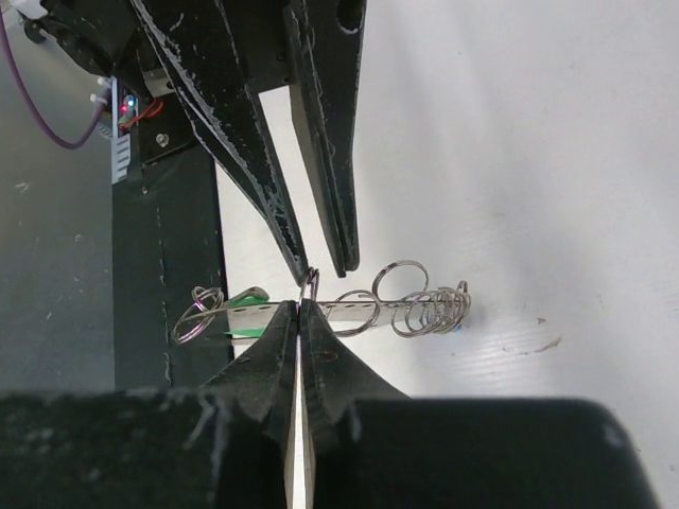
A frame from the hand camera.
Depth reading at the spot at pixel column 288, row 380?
roughly 86 mm
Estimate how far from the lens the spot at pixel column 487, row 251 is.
roughly 331 mm
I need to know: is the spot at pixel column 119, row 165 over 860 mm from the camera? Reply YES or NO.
NO
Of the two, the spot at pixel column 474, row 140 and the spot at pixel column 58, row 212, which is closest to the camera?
the spot at pixel column 474, row 140
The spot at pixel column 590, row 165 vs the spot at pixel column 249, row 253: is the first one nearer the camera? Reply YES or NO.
YES
